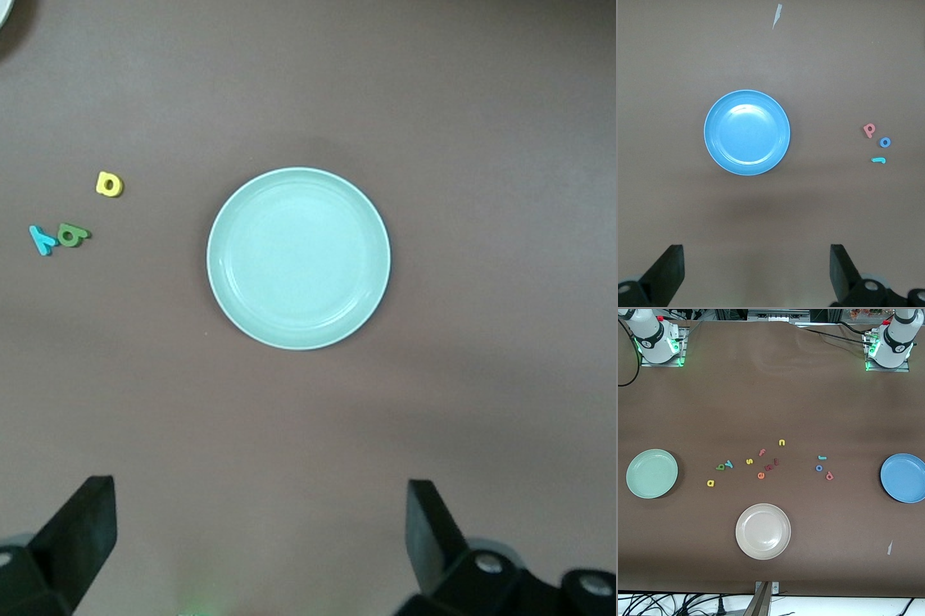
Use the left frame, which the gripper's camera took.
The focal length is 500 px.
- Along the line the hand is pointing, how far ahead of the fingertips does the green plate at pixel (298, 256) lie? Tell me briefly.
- It's 40.5 cm.
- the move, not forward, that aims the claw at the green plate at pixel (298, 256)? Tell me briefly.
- 1.5 cm to the right and 7.2 cm up.
